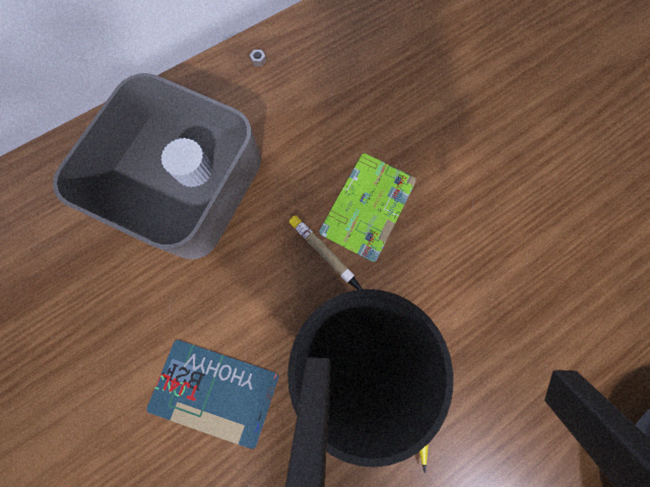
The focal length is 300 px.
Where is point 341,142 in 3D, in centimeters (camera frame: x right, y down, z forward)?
(1.5, -9.2, 27.4)

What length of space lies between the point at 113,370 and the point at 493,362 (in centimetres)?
29.3

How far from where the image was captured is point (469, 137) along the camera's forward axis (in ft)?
0.913

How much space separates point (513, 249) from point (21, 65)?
619 mm

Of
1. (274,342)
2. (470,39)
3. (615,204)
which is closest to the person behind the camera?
(274,342)

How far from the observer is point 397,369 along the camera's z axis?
0.589 ft

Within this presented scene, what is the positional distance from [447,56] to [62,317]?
0.413 metres

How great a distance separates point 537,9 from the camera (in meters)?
0.313

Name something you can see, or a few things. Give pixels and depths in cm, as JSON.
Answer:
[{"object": "nut", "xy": [258, 55], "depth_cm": 29.0}, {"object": "card", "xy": [368, 207], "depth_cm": 26.0}, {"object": "pen", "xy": [324, 252], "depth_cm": 24.3}, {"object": "cap", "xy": [187, 162], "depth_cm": 23.9}, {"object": "tray", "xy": [136, 175], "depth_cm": 26.0}, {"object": "cup", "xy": [376, 375], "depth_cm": 20.2}]

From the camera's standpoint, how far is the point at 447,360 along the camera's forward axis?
129mm

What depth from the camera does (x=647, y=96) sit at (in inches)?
11.51

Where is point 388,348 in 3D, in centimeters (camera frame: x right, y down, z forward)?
(4.3, 7.0, 20.1)

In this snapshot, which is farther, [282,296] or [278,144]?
[278,144]

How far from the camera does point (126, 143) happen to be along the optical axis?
10.27 inches

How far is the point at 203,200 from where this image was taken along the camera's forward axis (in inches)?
10.09

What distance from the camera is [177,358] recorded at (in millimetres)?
230

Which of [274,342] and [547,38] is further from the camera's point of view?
[547,38]

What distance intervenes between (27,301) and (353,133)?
0.996 ft
